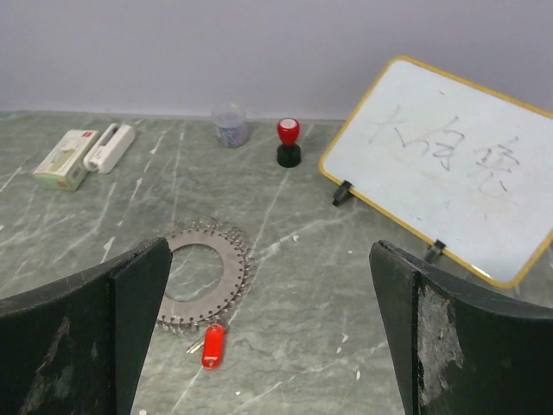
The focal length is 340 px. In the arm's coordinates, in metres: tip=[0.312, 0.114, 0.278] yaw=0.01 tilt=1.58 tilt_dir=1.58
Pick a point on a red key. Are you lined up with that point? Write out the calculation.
Red key: pixel (213, 343)
Going straight down, the gripper lands at: (291, 385)
Error right in the picture ≈ -0.086 m
Error up in the picture ≈ 0.040 m
Picture right, in the arm's axes = (cos(yaw), sin(yaw)) = (cos(0.01), sin(0.01)) = (1.000, 0.010)
Picture up, in the arm's axes = (-sin(yaw), cos(yaw)) = (-0.010, 1.000)
Move = error right · picture right + error up · picture up = -0.086 · (1.000, 0.010) + 0.040 · (-0.010, 1.000) = (-0.086, 0.039) m
Target = tip + move = (0.312, 0.114) + (-0.086, 0.039) = (0.226, 0.153) m
Distance to move = √((-0.086)² + 0.039²) = 0.094 m
Lined up (within 0.02 m)? 0.094 ≥ 0.02, so no
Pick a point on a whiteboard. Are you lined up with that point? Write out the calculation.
Whiteboard: pixel (450, 156)
Going straight down, the gripper lands at: (291, 385)
Error right in the picture ≈ 0.217 m
Error up in the picture ≈ 0.252 m
Picture right, in the arm's axes = (cos(yaw), sin(yaw)) = (cos(0.01), sin(0.01)) = (1.000, 0.010)
Picture up, in the arm's axes = (-sin(yaw), cos(yaw)) = (-0.010, 1.000)
Move = error right · picture right + error up · picture up = 0.217 · (1.000, 0.010) + 0.252 · (-0.010, 1.000) = (0.214, 0.254) m
Target = tip + move = (0.312, 0.114) + (0.214, 0.254) = (0.526, 0.368) m
Distance to move = √(0.214² + 0.254²) = 0.332 m
Lined up (within 0.02 m)? 0.332 ≥ 0.02, so no
